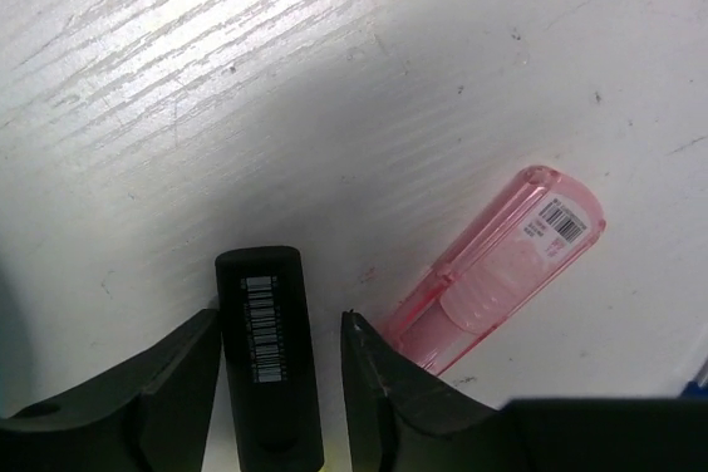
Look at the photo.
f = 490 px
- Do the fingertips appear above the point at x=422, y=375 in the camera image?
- yes
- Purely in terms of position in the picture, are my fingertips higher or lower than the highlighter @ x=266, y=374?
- higher
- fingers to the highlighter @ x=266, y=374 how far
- 16mm
